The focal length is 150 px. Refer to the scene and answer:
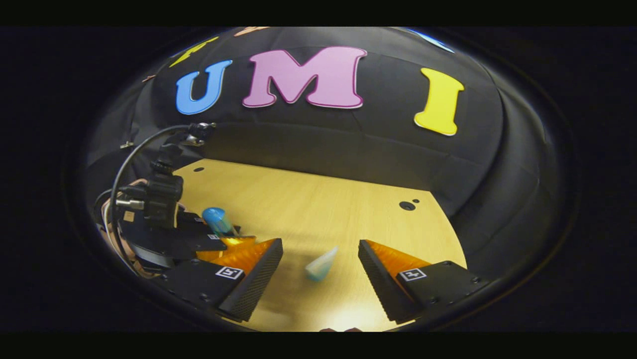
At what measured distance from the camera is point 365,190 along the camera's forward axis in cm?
47.4

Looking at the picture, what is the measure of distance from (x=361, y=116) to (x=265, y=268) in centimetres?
45.7

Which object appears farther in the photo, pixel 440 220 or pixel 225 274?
pixel 440 220

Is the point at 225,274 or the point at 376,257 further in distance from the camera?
the point at 376,257

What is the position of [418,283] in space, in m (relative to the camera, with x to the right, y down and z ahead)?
(0.056, 0.059, 0.051)

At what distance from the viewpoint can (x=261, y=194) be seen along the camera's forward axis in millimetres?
410

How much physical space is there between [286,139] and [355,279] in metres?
0.498

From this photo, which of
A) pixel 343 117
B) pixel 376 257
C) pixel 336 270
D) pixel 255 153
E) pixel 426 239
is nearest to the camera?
pixel 376 257

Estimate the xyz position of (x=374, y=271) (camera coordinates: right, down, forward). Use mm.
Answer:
(43, 69, 92)

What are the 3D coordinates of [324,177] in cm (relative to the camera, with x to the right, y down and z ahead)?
(2.1, -5.5, 52.8)

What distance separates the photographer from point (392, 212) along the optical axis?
0.384 meters

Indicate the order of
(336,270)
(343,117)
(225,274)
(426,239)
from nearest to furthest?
(225,274)
(336,270)
(426,239)
(343,117)

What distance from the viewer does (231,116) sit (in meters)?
0.431

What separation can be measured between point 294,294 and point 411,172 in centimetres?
55.1

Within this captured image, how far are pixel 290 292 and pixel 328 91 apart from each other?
53.2cm

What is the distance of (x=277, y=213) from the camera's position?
345 mm

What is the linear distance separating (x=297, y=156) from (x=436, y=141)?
515mm

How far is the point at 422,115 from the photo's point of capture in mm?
313

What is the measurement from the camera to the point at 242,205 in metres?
0.361

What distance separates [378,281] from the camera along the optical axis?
8.2cm

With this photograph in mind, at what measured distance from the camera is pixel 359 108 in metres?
0.361

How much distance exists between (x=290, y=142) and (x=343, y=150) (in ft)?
0.603

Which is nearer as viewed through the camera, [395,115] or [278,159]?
[395,115]
